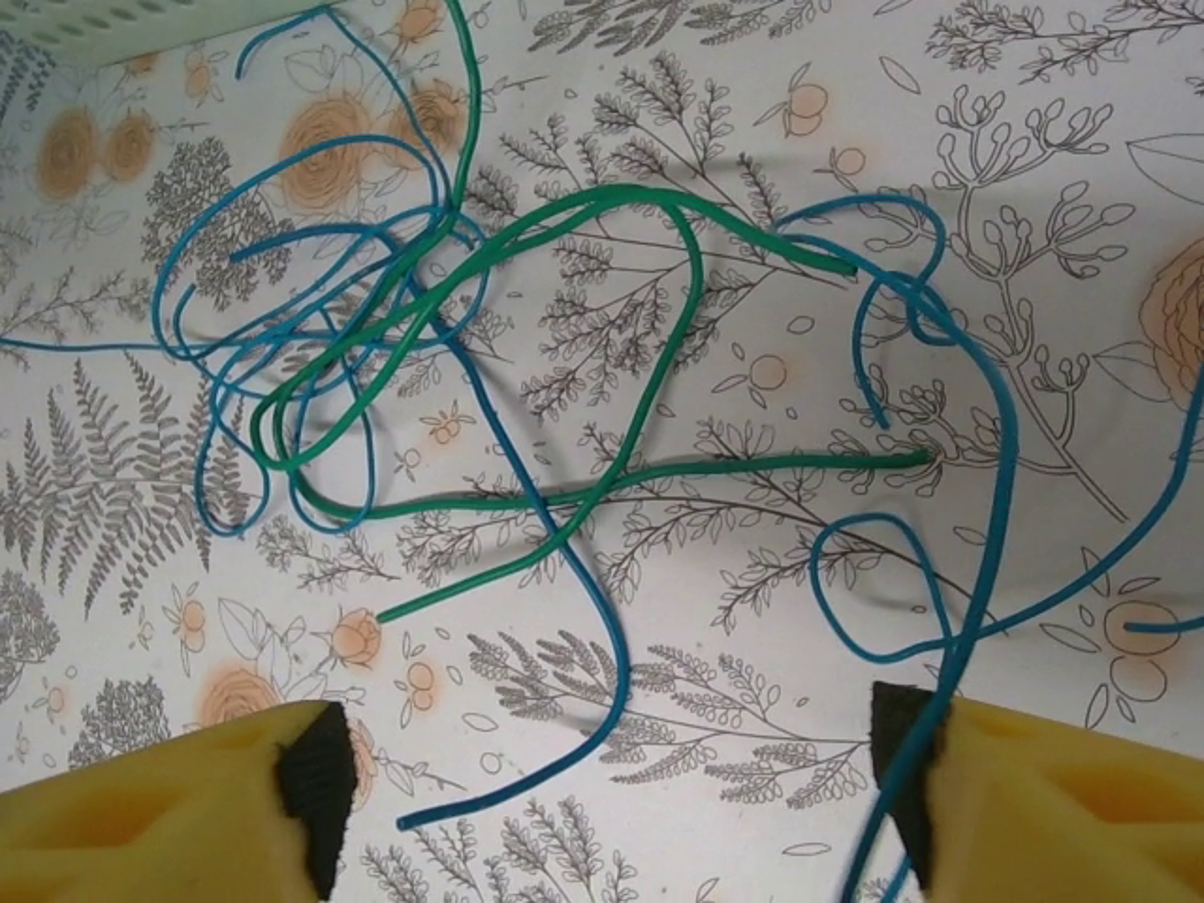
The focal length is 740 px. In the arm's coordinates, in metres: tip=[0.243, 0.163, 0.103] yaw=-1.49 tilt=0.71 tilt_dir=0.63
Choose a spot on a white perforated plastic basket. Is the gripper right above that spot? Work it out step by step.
White perforated plastic basket: pixel (85, 32)
Going straight down, the gripper lands at: (768, 648)
Error right in the picture ~ -0.238 m
Error up in the picture ~ 0.221 m
Picture right, in the arm's axes = (cos(yaw), sin(yaw)) = (cos(-1.49), sin(-1.49)) = (0.081, -0.997)
Picture up, in the arm's axes = (-sin(yaw), cos(yaw)) = (0.997, 0.081)
Move = error right * picture right + error up * picture up = -0.238 * (0.081, -0.997) + 0.221 * (0.997, 0.081) = (0.201, 0.255) m
Target = tip + move = (0.243, 0.163) + (0.201, 0.255) = (0.444, 0.418) m
Length of the move = sqrt(0.201**2 + 0.255**2) = 0.325 m
Lined up (within 0.02 m)? 0.325 >= 0.02, so no
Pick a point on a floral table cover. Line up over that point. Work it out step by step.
Floral table cover: pixel (1043, 121)
Going straight down, the gripper lands at: (768, 648)
Error right in the picture ~ 0.068 m
Error up in the picture ~ 0.116 m
Picture right, in the arm's axes = (cos(yaw), sin(yaw)) = (cos(-1.49), sin(-1.49)) = (0.081, -0.997)
Picture up, in the arm's axes = (-sin(yaw), cos(yaw)) = (0.997, 0.081)
Move = error right * picture right + error up * picture up = 0.068 * (0.081, -0.997) + 0.116 * (0.997, 0.081) = (0.121, -0.058) m
Target = tip + move = (0.243, 0.163) + (0.121, -0.058) = (0.364, 0.105) m
Length of the move = sqrt(0.121**2 + (-0.058)**2) = 0.134 m
Lined up before the move (within 0.02 m)? 0.134 >= 0.02, so no
